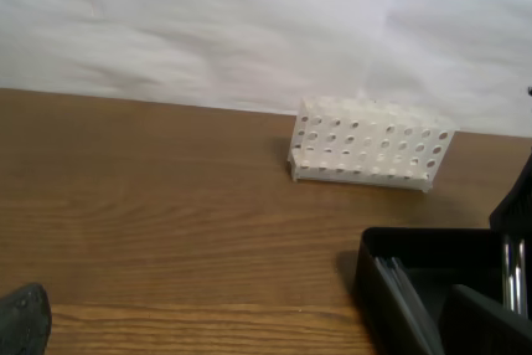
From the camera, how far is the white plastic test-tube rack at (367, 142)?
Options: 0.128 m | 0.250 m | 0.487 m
0.487 m
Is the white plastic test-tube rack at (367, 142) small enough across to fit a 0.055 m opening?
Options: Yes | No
No
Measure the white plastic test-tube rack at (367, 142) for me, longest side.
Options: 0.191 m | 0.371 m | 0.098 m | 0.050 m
0.191 m
